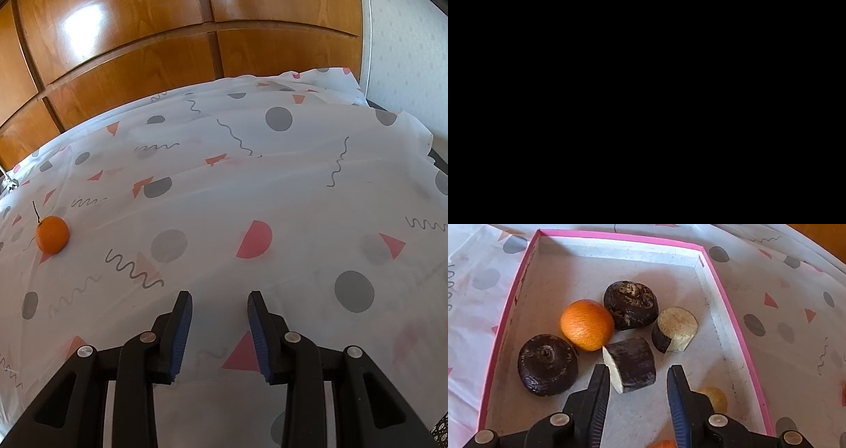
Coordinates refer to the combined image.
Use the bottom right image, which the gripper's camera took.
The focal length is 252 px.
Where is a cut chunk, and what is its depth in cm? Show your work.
Position in the image: (633, 364)
Edges: (622, 340), (638, 388)
Size in the image = √((638 - 622)² + (388 - 340)²) = 51 px
True size ≈ 3.3 cm
Distance = focal length · true size / size in the image = 252 · 3.3 / 51 = 16.3 cm
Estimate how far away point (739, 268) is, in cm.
31.6
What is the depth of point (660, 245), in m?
0.268
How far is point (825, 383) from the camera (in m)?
0.223
